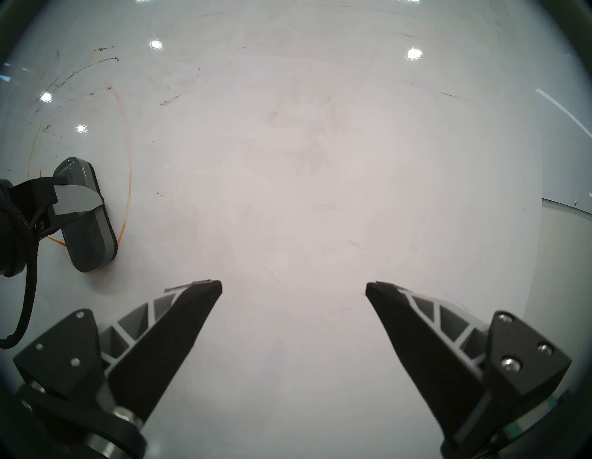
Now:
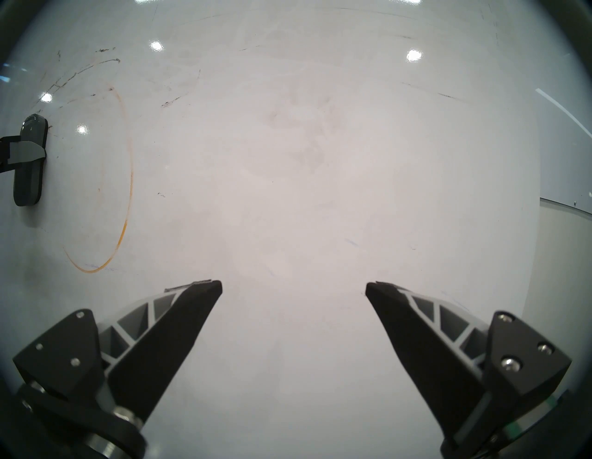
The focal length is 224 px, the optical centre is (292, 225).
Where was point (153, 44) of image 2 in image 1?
[152, 43]
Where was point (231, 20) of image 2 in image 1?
[230, 18]
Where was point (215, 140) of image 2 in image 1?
[215, 140]
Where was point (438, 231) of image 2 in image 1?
[439, 231]
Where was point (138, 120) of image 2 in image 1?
[137, 119]
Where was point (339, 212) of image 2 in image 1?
[340, 212]
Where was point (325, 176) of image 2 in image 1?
[325, 176]
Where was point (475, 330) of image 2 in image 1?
on the gripper
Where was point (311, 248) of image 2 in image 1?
[311, 248]
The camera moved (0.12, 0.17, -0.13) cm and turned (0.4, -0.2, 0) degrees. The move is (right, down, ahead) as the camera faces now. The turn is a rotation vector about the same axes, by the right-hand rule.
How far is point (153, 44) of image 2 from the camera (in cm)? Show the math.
In image 1: (152, 43)
Lens distortion: too large to triangulate
Depth ≈ 21.5 cm
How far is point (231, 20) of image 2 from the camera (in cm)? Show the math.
In image 1: (230, 18)
Lens distortion: too large to triangulate
Depth ≈ 21.1 cm
